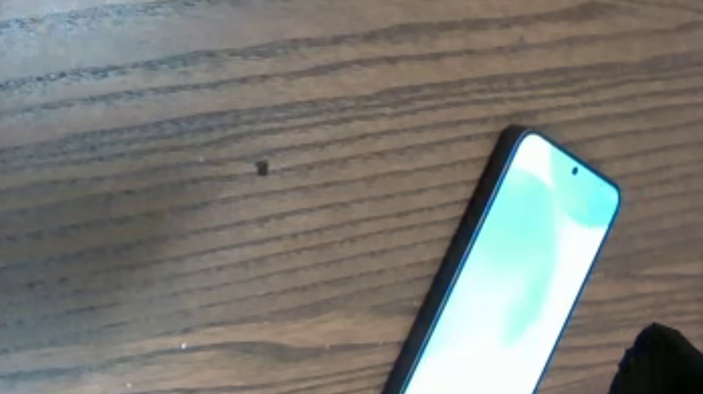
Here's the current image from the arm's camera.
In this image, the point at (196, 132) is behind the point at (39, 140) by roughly 2.5 centimetres.
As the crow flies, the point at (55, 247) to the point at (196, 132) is 5.0 centimetres.
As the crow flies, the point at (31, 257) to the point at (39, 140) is 3.2 centimetres.
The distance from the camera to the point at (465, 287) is 25.6 centimetres.
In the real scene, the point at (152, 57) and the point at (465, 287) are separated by 14.6 centimetres, point to point.
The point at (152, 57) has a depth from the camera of 17.1 centimetres.
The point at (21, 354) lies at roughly 17.2 centimetres from the camera.
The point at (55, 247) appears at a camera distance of 16.9 centimetres.
